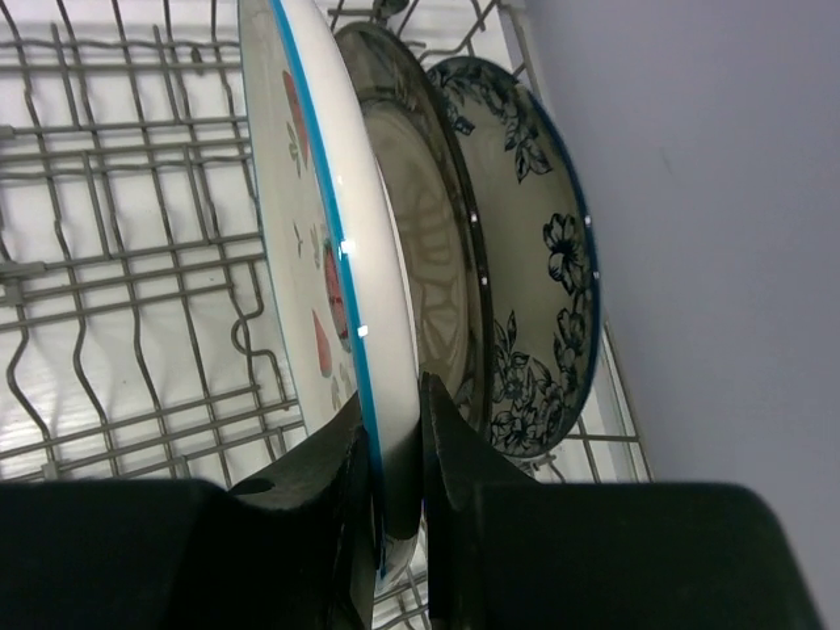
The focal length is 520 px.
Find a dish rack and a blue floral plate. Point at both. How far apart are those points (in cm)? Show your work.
Dish rack: pixel (145, 360), depth ≈ 31.7 cm
Blue floral plate: pixel (532, 206), depth ≈ 24.3 cm
Gap in the image plane ≈ 23.5 cm
Depth gap = 31.7 - 24.3 = 7.4 cm
Distance = sqrt(gap in the image plane^2 + depth gap^2) = sqrt(23.5^2 + 7.4^2) = 24.6 cm
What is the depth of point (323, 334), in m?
0.239
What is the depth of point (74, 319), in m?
0.305
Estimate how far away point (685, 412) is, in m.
0.440
